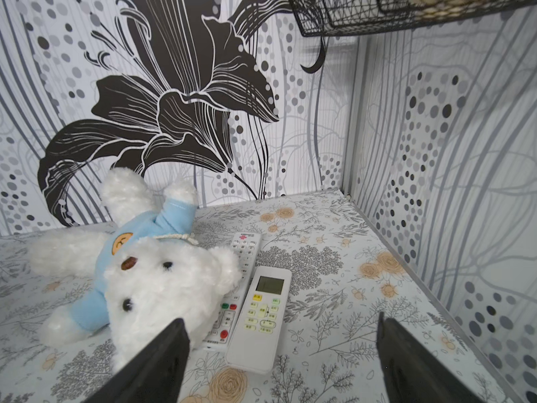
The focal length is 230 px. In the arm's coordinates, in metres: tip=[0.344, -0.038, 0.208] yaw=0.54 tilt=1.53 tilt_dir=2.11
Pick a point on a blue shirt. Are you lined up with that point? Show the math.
Blue shirt: at (135, 227)
Going straight down, the gripper lands: below the image
Error right in the image ~ -0.199 m
Error up in the image ~ 0.181 m
Image right, in the arm's axes = (cos(yaw), sin(yaw)) = (cos(0.54), sin(0.54)) = (0.858, 0.514)
Image up, in the arm's axes = (-sin(yaw), cos(yaw)) = (-0.514, 0.858)
Move = error right * image right + error up * image up = -0.199 * (0.858, 0.514) + 0.181 * (-0.514, 0.858) = (-0.264, 0.053) m
New position = tip + move = (0.344, -0.038) + (-0.264, 0.053) = (0.080, 0.015) m
Distance to move = sqrt((-0.264)**2 + 0.053**2) = 0.269 m
Lined up (within 0.02 m)? 0.269 >= 0.02, so no
